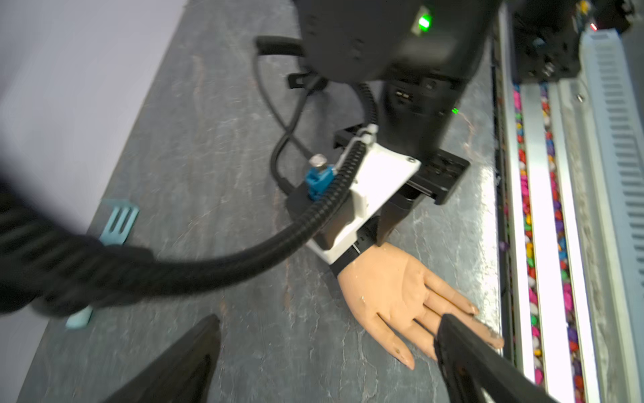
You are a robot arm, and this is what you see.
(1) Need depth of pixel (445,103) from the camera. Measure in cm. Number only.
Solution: 13.4
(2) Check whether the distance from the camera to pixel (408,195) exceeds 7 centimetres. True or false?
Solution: True
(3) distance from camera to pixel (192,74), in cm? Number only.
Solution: 51.2
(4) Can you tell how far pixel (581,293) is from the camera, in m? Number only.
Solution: 0.232
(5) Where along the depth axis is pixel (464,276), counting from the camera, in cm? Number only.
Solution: 25.9
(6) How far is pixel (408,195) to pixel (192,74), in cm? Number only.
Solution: 56.2
